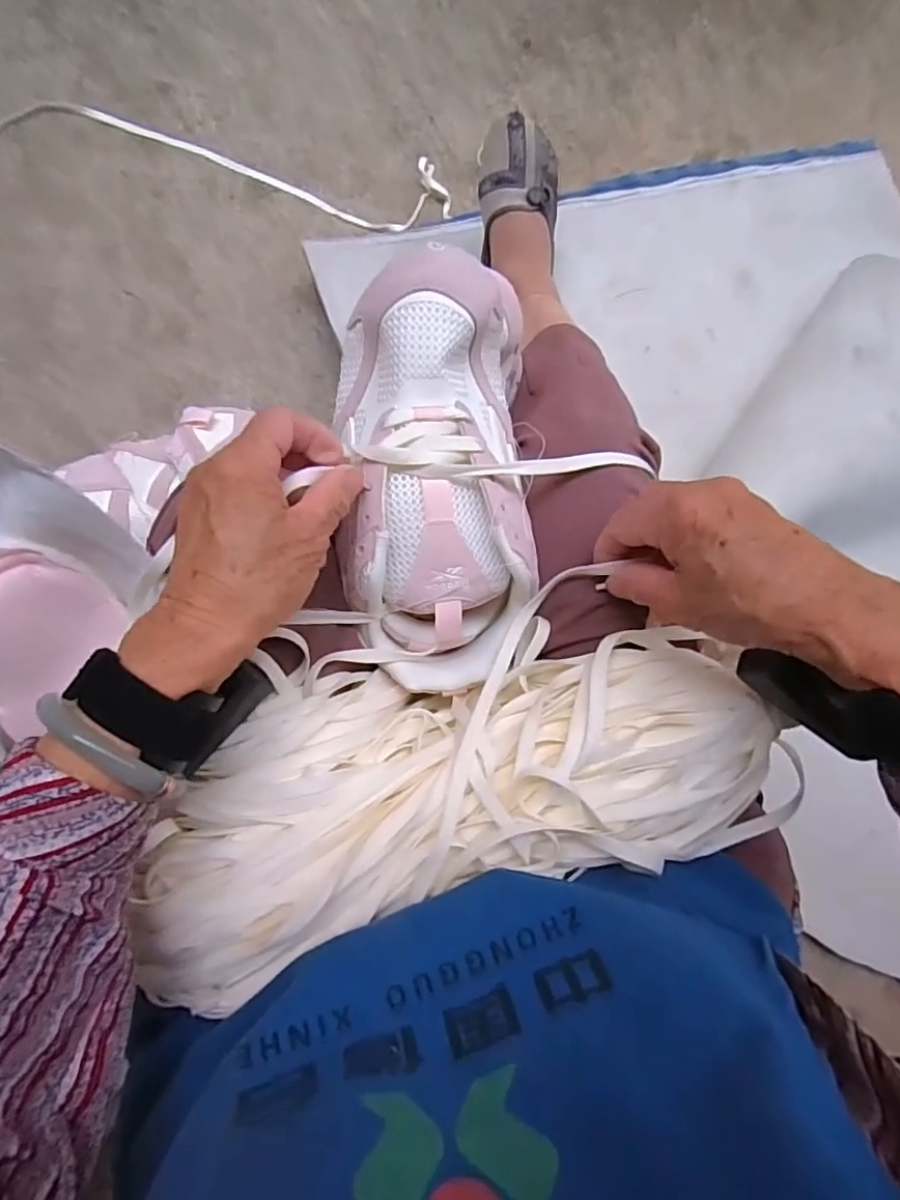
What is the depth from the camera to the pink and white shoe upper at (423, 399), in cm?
36.4
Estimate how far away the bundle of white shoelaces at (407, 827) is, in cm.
32.5
